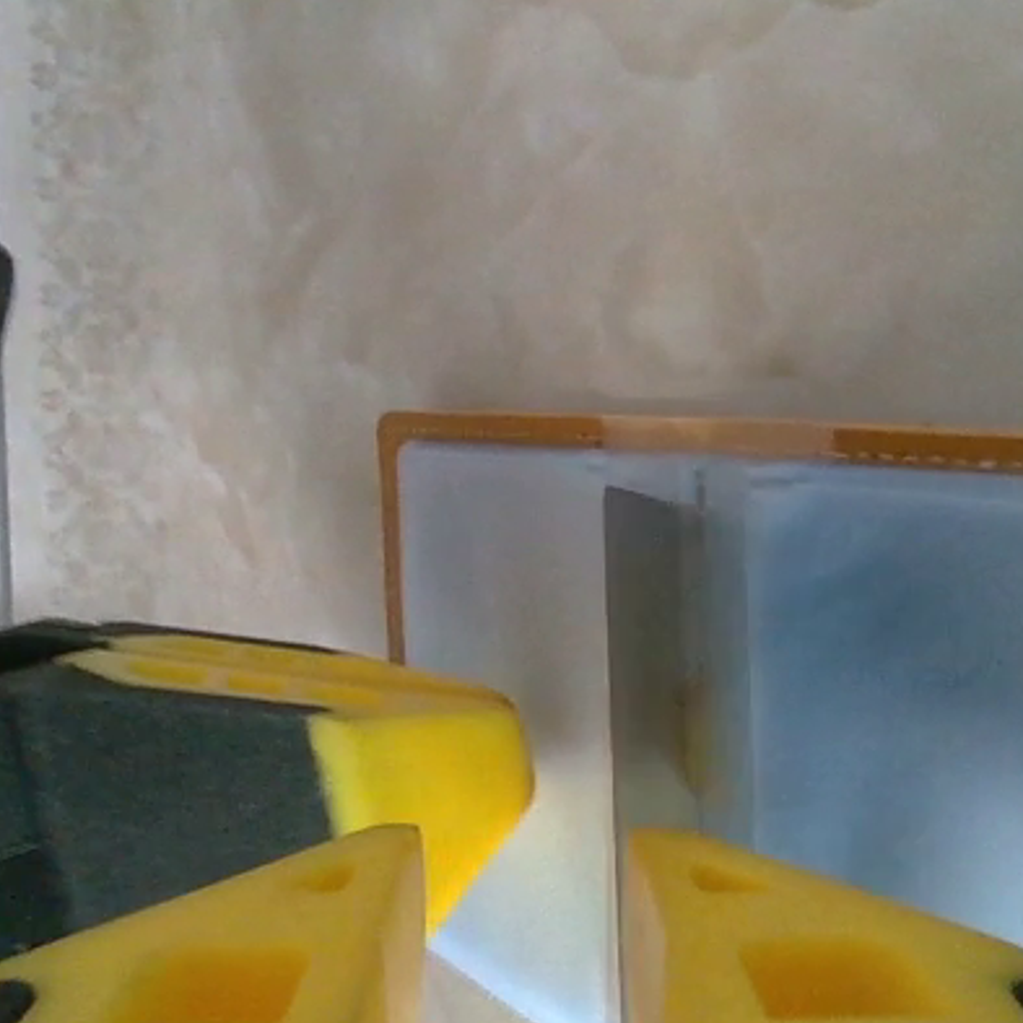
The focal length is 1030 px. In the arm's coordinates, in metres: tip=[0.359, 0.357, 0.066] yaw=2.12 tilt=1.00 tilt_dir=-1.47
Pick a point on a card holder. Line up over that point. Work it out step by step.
Card holder: at (1000, 702)
Where the gripper would land: (834, 774)
Gap right in the image ≈ 0.019 m
Gap up in the image ≈ 0.012 m
Image right, in the arm's axes = (cos(yaw), sin(yaw)) = (cos(2.12), sin(2.12)) = (-0.522, 0.853)
Image up, in the arm's axes = (-sin(yaw), cos(yaw)) = (-0.853, -0.522)
Move = gap right × image right + gap up × image up = 0.019 × (-0.522, 0.853) + 0.012 × (-0.853, -0.522) = (-0.020, 0.010) m
Target = tip + move = (0.359, 0.357) + (-0.020, 0.010) = (0.339, 0.367) m
Distance to move = √((-0.020)² + 0.010²) = 0.022 m
Lined up to begin with (within 0.02 m)? 0.022 ≥ 0.02, so no
